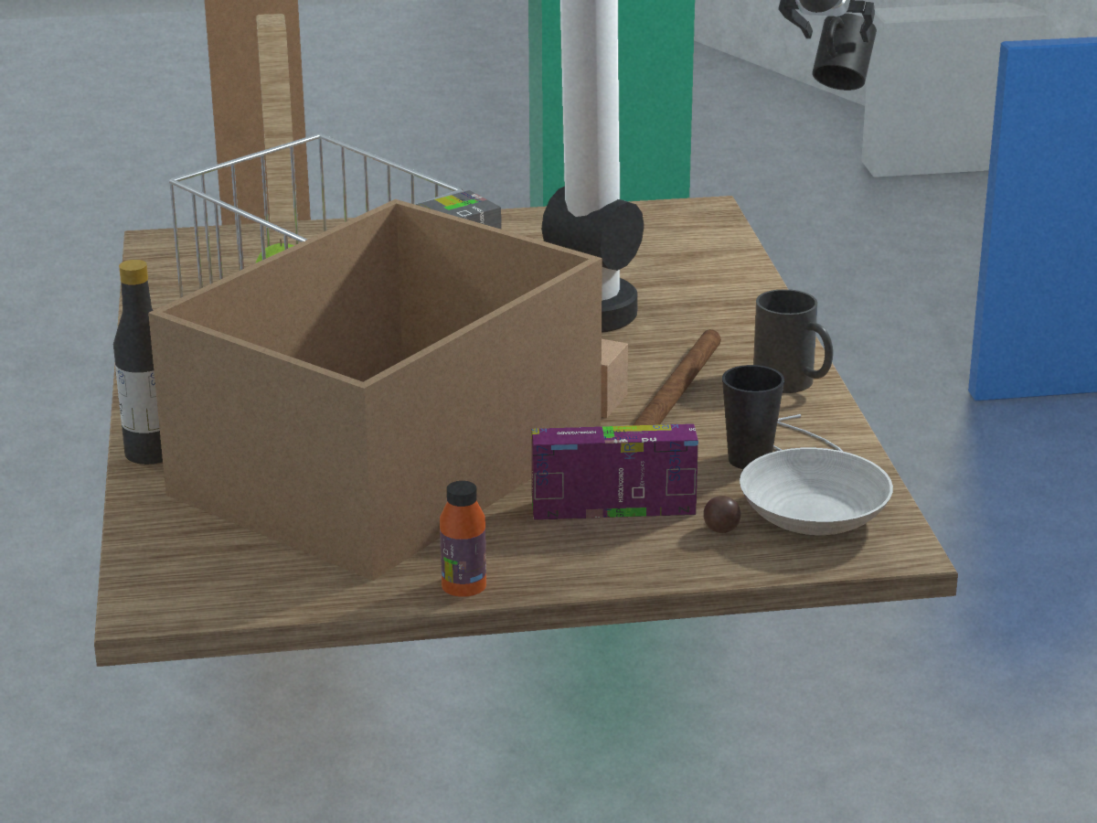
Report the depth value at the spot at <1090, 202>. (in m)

4.22

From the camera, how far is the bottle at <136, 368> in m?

2.40

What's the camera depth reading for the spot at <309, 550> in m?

2.28

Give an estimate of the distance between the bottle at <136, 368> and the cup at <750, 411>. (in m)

0.68

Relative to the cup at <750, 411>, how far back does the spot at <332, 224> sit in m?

0.69

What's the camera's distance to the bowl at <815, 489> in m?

2.38

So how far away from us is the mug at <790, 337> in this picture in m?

2.57

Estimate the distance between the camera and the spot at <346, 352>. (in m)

2.57

